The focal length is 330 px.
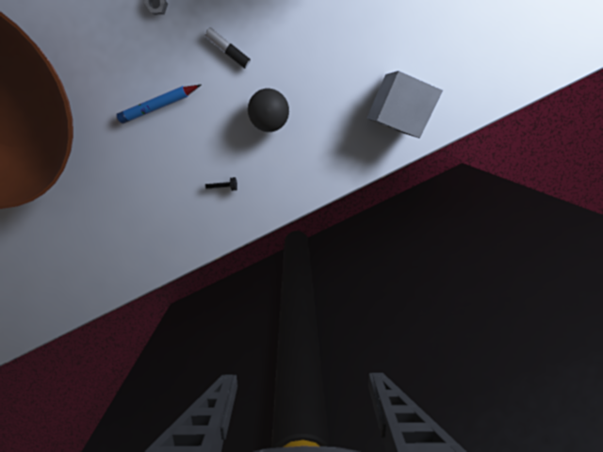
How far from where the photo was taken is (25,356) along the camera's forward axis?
138.5 centimetres

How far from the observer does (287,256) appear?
3.400 ft

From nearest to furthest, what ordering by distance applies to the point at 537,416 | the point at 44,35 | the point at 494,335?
the point at 44,35 → the point at 537,416 → the point at 494,335

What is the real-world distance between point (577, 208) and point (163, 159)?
76.9 cm

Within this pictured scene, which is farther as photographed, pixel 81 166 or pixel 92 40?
pixel 81 166

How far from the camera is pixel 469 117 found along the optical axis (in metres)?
0.342

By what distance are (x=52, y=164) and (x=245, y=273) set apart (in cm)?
91.2

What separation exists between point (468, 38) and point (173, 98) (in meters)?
0.287

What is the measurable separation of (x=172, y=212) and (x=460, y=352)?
0.465 meters

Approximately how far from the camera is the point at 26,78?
31.7cm

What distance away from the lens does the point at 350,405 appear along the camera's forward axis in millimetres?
528

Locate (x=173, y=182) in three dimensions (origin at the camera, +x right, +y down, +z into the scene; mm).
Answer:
(-138, -47, 359)

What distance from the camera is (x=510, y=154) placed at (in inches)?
44.61

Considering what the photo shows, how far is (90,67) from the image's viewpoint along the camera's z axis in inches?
12.53

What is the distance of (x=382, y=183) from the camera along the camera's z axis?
45.59 inches

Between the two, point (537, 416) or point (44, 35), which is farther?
point (537, 416)

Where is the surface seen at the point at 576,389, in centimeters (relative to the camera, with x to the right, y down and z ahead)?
(32.9, 19.6, 39.8)
